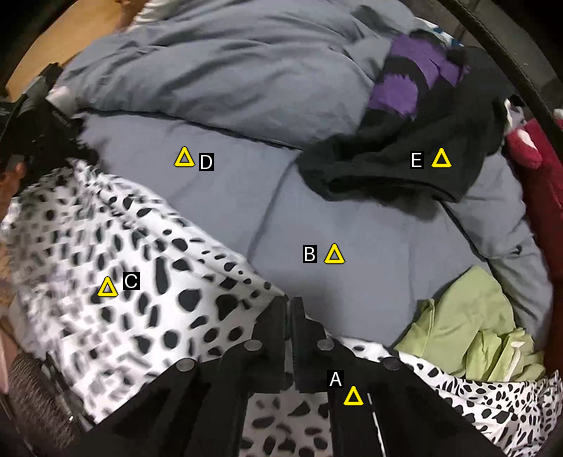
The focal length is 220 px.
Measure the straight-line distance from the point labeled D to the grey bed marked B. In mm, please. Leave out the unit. 203
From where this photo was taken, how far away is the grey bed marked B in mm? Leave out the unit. 202
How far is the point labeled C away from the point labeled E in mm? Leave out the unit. 329
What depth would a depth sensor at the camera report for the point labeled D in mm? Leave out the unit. 228
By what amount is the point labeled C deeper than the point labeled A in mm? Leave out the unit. 92
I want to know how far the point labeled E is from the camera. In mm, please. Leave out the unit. 152
